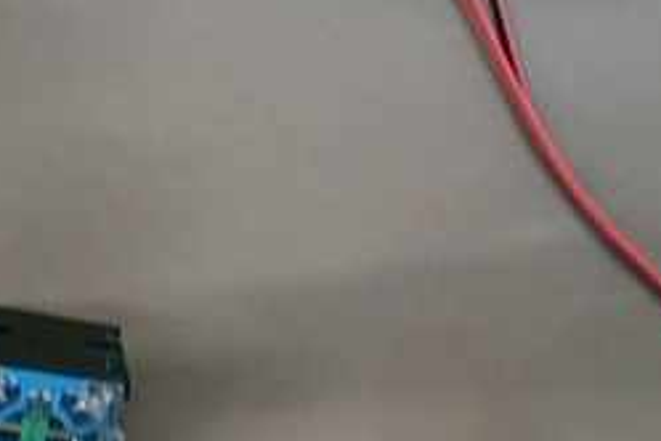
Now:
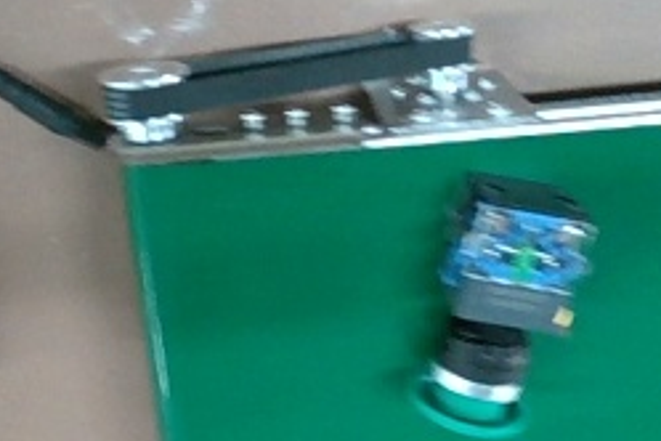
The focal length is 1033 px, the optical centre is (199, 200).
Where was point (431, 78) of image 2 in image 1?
out of view
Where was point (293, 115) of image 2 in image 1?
out of view
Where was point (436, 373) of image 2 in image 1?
out of view
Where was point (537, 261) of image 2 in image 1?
out of view
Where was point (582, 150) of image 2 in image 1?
out of view
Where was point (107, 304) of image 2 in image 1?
out of view
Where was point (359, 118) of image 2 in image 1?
out of view
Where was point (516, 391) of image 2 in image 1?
out of view
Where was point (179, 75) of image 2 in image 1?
out of view
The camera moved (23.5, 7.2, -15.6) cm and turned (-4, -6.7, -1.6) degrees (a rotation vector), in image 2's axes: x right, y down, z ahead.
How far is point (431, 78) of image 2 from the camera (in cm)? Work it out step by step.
Match in image 1: out of view, so can't triangulate
Estimated depth ≈ 34.6 cm
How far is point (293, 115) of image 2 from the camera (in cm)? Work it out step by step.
Match in image 1: out of view, so can't triangulate
Estimated depth ≈ 33.0 cm
